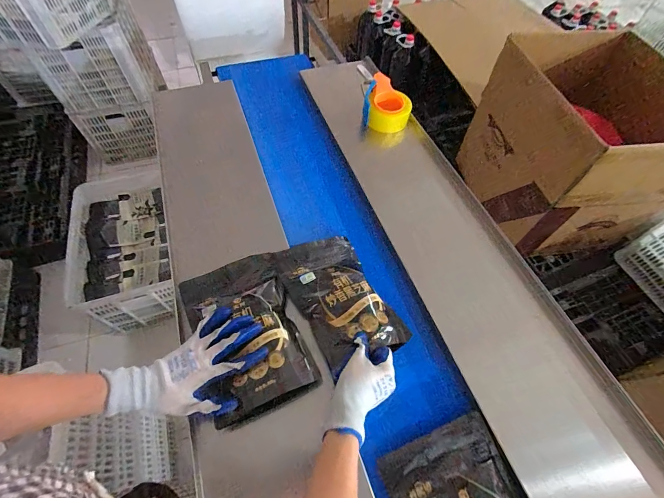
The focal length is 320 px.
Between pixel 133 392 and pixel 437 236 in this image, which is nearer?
pixel 133 392

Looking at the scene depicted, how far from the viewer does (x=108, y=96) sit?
149.4cm

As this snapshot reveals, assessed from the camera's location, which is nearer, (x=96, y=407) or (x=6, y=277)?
(x=96, y=407)

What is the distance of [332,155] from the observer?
1039mm

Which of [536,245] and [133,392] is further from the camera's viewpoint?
[536,245]

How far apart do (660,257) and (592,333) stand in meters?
0.378

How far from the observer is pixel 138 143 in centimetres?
171.8

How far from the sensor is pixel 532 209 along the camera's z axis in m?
1.179

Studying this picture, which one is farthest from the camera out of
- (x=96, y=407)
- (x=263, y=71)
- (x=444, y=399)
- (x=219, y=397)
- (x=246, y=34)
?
(x=246, y=34)

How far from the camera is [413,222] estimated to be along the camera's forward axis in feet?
2.953

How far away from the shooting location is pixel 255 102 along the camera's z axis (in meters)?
1.019

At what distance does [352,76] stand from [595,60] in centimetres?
101.5

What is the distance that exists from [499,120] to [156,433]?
1.727 meters

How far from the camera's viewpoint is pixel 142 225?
135.0 cm

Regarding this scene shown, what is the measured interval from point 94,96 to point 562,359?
1.969 metres

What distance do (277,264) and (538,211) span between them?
102.2cm

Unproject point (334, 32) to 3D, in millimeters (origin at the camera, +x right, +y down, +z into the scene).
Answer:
(16, -1531, 2272)

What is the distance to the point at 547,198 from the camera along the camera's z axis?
43.88 inches

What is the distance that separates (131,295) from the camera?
1.128 m

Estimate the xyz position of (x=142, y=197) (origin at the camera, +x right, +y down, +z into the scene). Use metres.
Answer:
(-0.843, -0.229, 1.429)

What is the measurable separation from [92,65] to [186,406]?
5.226 ft

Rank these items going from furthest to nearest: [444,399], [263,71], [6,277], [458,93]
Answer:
[458,93]
[6,277]
[263,71]
[444,399]

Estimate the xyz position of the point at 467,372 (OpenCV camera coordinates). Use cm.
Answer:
(27.5, 25.1, 65.3)
